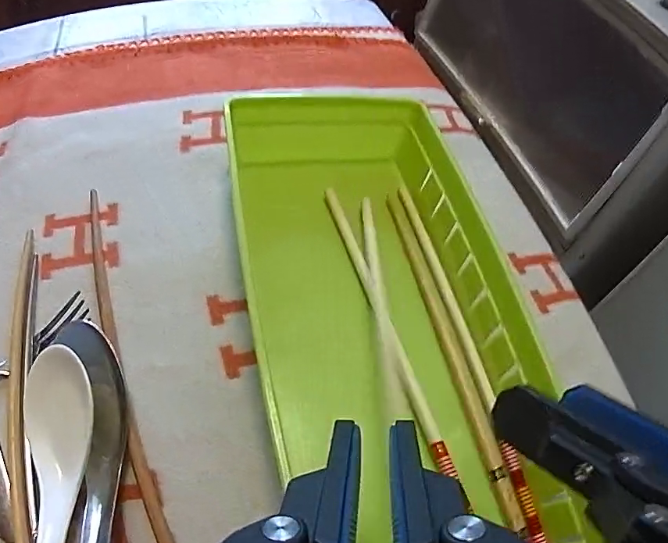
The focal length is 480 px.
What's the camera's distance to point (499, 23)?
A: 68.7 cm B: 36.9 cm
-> A: 68.7 cm
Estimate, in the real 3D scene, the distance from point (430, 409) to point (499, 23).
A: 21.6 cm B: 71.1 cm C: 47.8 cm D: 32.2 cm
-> B: 71.1 cm
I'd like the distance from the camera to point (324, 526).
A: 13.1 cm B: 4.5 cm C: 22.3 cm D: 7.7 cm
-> D: 7.7 cm
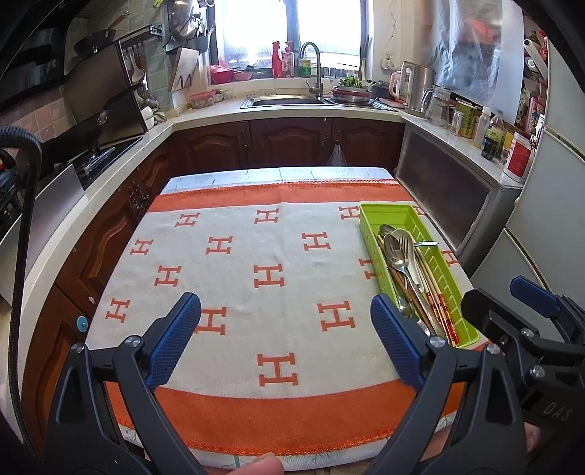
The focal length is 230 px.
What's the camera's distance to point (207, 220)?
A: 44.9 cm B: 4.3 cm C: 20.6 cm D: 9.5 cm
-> A: 44.9 cm
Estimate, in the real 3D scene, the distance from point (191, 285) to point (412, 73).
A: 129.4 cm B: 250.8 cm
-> A: 129.4 cm
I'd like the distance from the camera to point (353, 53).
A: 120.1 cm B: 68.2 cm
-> A: 120.1 cm
